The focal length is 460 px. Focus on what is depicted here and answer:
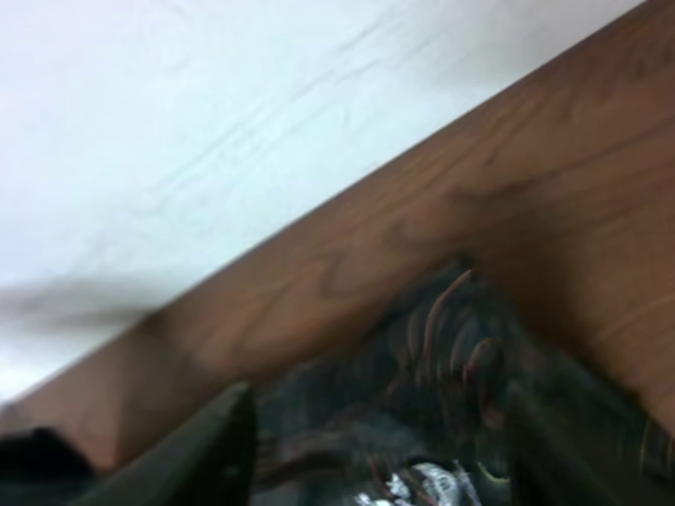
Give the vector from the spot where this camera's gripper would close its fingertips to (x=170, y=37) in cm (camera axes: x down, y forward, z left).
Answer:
(-16.6, 19.1, 10.9)

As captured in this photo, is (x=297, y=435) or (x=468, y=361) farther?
(x=297, y=435)

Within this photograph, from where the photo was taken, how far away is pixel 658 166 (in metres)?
0.34

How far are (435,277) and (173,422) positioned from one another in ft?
1.28

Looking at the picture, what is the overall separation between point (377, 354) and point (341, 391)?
0.06 metres

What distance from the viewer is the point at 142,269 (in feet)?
1.73

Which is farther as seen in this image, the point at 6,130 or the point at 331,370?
the point at 331,370

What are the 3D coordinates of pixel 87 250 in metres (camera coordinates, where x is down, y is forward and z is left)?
(-0.002, 0.458, 0.238)

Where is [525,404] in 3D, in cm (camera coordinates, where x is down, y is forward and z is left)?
(2.8, 8.1, -3.5)

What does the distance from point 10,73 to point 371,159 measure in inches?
11.56

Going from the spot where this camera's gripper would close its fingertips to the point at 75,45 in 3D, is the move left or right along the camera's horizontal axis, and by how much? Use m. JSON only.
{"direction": "left", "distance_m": 0.159}

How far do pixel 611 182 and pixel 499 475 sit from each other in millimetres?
254

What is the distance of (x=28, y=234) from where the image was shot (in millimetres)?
412

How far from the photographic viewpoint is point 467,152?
0.43 m

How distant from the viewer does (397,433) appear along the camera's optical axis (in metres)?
0.41

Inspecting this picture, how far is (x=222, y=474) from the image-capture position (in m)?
0.08

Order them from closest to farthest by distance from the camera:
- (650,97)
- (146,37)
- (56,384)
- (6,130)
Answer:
(146,37)
(6,130)
(650,97)
(56,384)

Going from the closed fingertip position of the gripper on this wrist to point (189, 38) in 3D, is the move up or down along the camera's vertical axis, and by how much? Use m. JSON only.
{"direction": "up", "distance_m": 0.167}

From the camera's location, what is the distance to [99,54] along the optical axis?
28.5cm

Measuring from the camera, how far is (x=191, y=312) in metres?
0.61

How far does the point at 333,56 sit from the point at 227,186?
16.5cm

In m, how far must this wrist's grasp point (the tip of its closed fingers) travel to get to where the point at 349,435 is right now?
0.37

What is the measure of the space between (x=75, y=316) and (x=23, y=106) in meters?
0.34

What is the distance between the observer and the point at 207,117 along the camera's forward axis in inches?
13.80

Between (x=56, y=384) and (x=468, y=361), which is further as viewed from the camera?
(x=56, y=384)

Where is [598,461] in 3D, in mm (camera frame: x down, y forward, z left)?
(28, 59, -36)

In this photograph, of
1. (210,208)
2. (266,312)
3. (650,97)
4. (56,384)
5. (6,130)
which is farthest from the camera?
(56,384)
